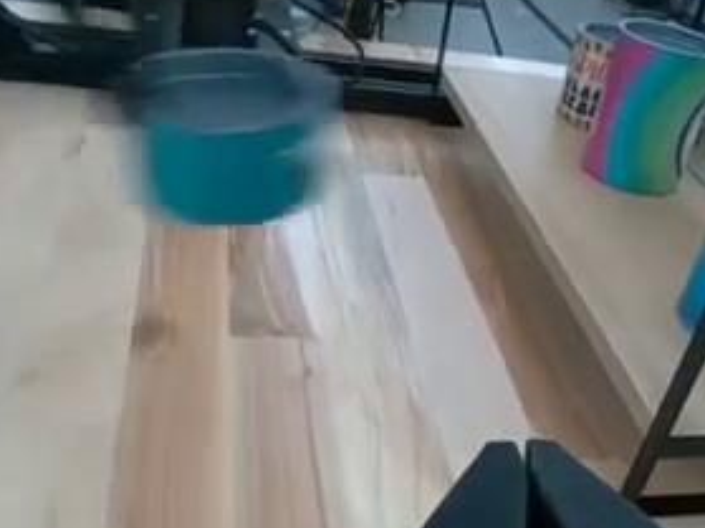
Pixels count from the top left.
Looking at this photo, what's the depth of point (x=610, y=438)? Use centimetres. 36.2 cm
Find the real distance, not the image one, between point (x=486, y=264) and point (x=21, y=145). Use centimetres. 29.9 cm
Please tell me the depth of point (x=536, y=188) as seen from the camera. Use centimetres. 47.4 cm
Which is nearer to the camera, would you say: point (x=440, y=445) or point (x=21, y=145)? point (x=440, y=445)
Who is nearer to the camera, point (x=486, y=264) or point (x=673, y=415)? point (x=673, y=415)
How far off is point (x=673, y=415) from point (x=610, y=438)? Use centimetres. 6.8 cm
Quick check: how far is point (x=440, y=445) from point (x=405, y=253)? Use centimetres. 15.9 cm
